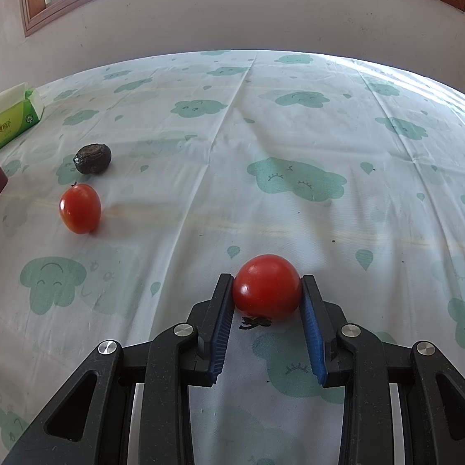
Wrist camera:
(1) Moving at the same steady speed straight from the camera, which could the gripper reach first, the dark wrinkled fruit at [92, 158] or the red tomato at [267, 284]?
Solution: The red tomato
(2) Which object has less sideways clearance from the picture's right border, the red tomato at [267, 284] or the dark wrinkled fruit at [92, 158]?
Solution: The red tomato
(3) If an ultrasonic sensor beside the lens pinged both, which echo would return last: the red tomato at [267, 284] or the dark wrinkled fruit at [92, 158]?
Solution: The dark wrinkled fruit
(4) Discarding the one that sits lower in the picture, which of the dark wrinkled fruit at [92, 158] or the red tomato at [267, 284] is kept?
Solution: The dark wrinkled fruit
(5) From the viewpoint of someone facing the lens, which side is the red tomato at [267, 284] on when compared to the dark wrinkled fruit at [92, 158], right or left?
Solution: Left
